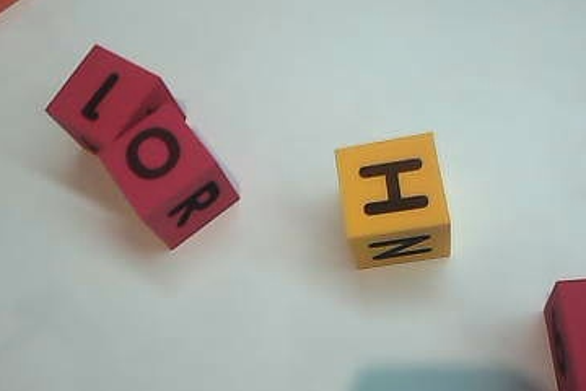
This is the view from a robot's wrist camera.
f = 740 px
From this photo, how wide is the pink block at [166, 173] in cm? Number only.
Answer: 4.9
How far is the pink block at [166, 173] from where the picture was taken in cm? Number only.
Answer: 39.1
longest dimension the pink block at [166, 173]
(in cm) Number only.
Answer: 6.9
